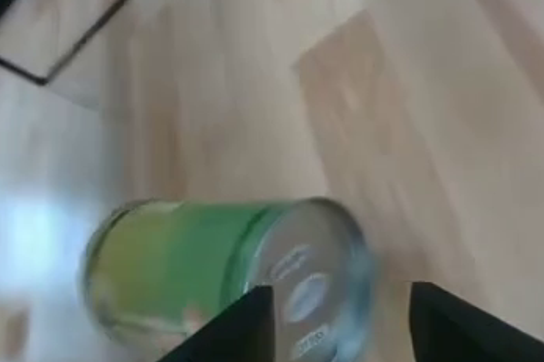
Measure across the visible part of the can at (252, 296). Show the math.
Real span ≈ 11.5 cm
Edges: (85, 296), (370, 296)
Apparent span = 370 − 85 = 285 px
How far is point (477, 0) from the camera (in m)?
0.210
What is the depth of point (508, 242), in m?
0.172
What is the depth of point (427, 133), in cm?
20.5
